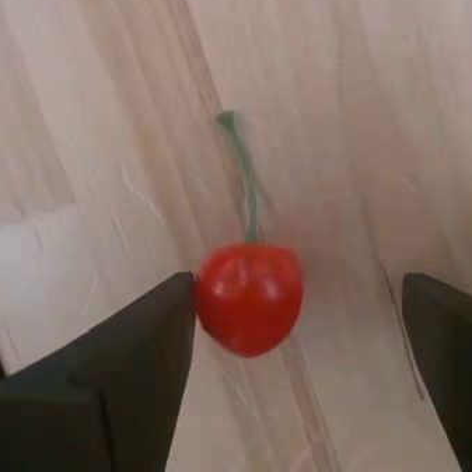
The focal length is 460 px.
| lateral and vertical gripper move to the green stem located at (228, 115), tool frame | left 2 centimeters and up 4 centimeters |
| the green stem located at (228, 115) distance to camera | 11 centimeters |
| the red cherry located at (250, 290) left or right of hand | left |
